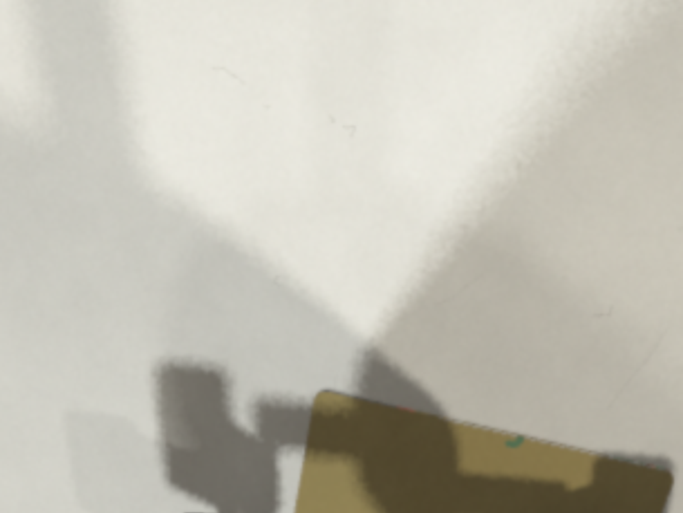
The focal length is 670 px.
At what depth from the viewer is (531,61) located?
0.430 feet

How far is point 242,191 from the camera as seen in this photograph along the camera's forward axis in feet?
0.487

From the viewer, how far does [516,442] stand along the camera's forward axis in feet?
0.488

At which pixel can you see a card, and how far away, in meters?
(457,511), 0.156 meters

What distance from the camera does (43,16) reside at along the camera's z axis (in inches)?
5.84

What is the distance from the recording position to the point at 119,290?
16.0 cm

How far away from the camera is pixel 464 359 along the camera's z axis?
0.147 meters

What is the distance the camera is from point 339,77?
0.456ft
